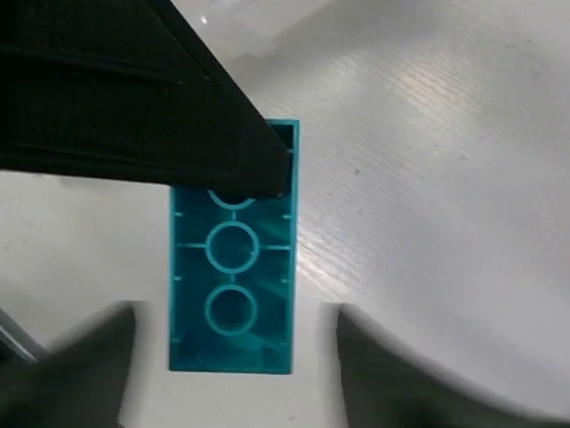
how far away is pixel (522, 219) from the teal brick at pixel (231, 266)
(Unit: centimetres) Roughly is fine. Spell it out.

Twenty-three centimetres

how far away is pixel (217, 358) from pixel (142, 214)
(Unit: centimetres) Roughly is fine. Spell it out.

Twenty-eight centimetres

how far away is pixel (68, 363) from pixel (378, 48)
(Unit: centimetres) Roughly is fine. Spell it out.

Twenty-nine centimetres

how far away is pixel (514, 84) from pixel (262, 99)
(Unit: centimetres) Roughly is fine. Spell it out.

Sixteen centimetres

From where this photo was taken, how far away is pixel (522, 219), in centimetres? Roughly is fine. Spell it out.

Thirty-one centimetres

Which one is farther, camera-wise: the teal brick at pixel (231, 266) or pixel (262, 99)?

Pixel (262, 99)

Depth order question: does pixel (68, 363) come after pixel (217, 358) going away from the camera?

No

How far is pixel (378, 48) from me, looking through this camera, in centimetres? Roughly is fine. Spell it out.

Thirty-three centimetres

